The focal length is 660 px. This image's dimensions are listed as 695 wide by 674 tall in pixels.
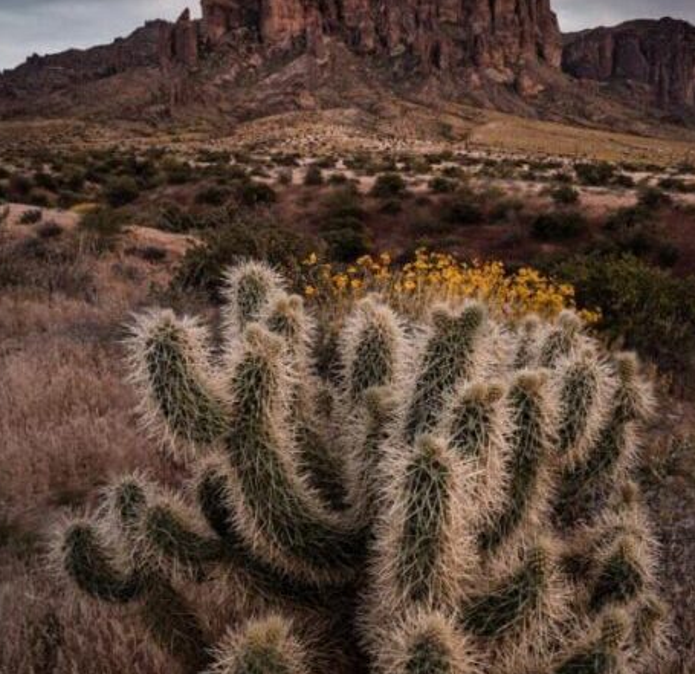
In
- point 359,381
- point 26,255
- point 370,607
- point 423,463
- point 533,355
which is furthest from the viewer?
point 26,255

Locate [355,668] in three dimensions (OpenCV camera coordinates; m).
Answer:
(0.03, 1.20, 2.37)

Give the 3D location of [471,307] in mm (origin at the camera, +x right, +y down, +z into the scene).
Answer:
(464, -109, 2445)

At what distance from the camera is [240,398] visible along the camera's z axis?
2237 mm

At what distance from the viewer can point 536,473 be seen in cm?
229

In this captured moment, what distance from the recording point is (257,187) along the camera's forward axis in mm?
25926

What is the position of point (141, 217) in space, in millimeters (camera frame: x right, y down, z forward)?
(-6983, -4054, 23023)

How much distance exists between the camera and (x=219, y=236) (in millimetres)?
11666

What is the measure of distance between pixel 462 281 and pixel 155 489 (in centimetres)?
567

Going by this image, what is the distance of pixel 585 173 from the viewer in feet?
99.7

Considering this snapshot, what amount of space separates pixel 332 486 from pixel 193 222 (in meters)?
21.4

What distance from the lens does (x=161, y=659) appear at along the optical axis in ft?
9.06

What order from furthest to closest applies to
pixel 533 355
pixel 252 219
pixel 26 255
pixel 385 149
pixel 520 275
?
1. pixel 385 149
2. pixel 252 219
3. pixel 26 255
4. pixel 520 275
5. pixel 533 355

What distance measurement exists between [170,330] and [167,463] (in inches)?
103

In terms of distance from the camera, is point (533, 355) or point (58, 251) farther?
point (58, 251)

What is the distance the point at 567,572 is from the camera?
254 centimetres

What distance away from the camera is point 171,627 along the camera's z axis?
2.36 m

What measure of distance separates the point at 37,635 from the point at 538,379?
2.53 meters

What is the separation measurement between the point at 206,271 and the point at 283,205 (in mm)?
14523

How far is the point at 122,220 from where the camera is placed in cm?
1817

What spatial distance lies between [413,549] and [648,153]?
8136cm

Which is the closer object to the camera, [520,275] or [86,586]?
[86,586]

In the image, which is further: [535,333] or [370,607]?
[535,333]
